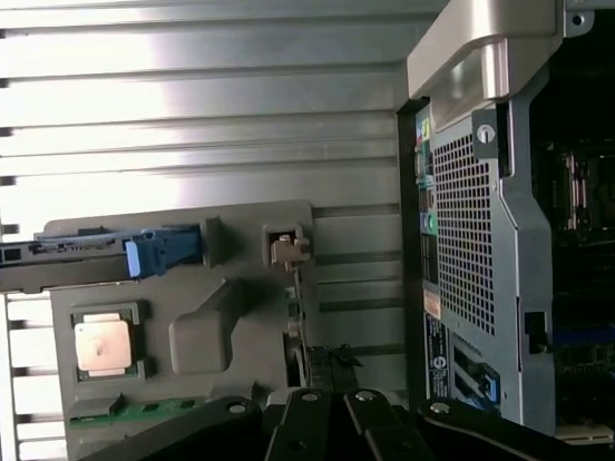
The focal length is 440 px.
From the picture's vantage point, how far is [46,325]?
1.203 ft

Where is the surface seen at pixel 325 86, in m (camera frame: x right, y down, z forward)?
(0.015, -0.120, 0.364)

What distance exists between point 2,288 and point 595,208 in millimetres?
405

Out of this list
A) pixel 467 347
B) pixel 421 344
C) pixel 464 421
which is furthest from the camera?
pixel 421 344

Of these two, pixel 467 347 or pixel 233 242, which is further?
pixel 233 242

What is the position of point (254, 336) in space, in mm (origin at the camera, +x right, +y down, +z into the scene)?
(-44, 89, 366)

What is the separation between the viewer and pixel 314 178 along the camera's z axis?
14.45 inches

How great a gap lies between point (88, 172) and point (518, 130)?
0.323 m

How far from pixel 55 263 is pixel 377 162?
9.86 inches

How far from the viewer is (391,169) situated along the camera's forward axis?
1.209 feet

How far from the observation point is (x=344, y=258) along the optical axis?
37.1cm

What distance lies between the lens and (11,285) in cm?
20.9

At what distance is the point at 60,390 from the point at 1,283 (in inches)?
7.75

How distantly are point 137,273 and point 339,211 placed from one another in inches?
7.95

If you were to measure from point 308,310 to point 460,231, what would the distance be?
151 mm

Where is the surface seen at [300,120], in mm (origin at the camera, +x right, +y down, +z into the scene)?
(-6, -91, 365)

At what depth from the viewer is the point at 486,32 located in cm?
20.0

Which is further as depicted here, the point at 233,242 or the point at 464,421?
the point at 233,242

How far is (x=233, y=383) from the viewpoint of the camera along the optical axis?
36.6cm

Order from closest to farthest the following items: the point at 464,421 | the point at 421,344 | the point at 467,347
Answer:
the point at 464,421, the point at 467,347, the point at 421,344

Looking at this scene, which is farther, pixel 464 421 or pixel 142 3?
pixel 142 3

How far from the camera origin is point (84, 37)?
360 mm

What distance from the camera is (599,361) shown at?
35.9cm
